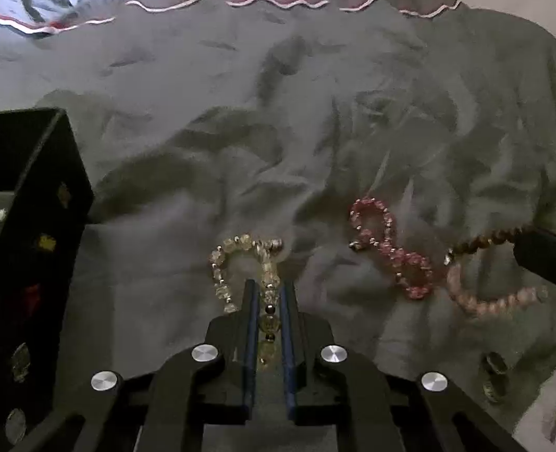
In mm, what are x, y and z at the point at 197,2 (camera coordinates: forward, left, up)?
(307, 95, 266)

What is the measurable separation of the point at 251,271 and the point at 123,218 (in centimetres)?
7.8

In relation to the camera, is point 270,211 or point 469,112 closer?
point 270,211

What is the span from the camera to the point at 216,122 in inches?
7.56

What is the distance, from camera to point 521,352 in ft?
0.525

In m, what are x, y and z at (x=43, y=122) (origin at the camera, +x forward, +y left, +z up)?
(0.120, 0.114, 0.050)

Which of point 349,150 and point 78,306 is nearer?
point 78,306

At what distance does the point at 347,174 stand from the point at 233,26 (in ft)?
0.697

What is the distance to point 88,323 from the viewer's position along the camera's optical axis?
129 mm

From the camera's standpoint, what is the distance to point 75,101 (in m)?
0.187

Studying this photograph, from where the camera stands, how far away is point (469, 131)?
0.240 meters

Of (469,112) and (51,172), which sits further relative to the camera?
(469,112)

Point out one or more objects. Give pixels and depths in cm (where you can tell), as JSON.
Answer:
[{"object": "open black box", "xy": [28, 261], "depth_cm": 9.9}, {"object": "clear bead bracelet", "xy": [239, 258]}, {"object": "duvet", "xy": [273, 105], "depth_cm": 22.1}]

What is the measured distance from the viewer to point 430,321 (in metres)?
0.166

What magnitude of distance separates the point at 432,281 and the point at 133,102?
0.229 m

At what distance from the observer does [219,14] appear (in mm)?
297

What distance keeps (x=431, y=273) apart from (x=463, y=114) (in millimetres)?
167

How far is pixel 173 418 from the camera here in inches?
2.20
